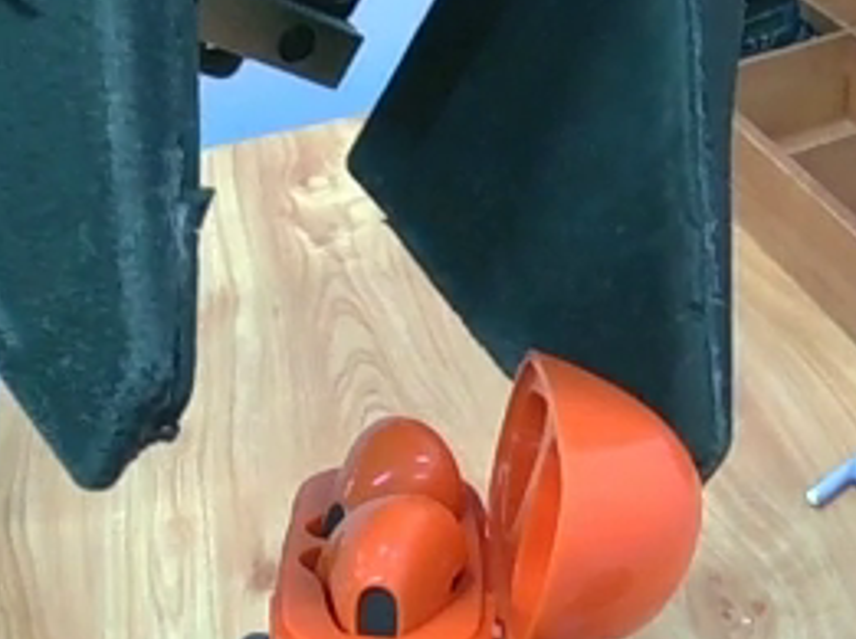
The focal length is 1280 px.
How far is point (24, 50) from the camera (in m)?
0.10
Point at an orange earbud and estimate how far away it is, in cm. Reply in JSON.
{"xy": [398, 545], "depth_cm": 11.3}
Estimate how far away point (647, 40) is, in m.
0.14
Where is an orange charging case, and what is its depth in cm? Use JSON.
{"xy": [588, 529], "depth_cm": 10.5}
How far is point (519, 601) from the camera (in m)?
0.11
